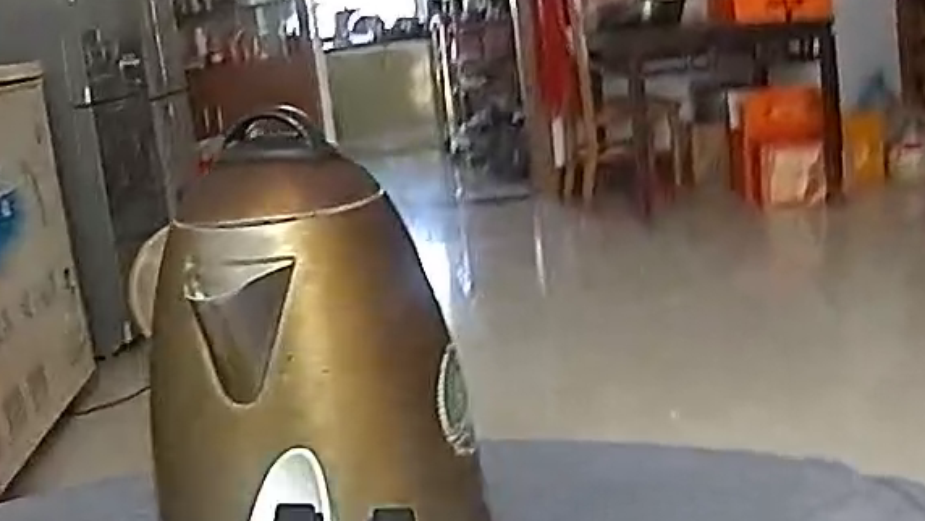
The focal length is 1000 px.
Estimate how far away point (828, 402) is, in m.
1.963
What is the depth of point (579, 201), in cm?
406.7
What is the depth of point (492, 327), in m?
2.748
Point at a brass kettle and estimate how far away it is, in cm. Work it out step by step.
Position in the image: (301, 337)
Edges: (152, 363), (456, 355)
Apparent span = √((456 − 152)² + (363 − 355)²) = 304 px
Physical span ≈ 13.1 cm
Distance from the camera = focal length × physical span ÷ apparent span = 1000 × 13.1 ÷ 304 = 43.1 cm
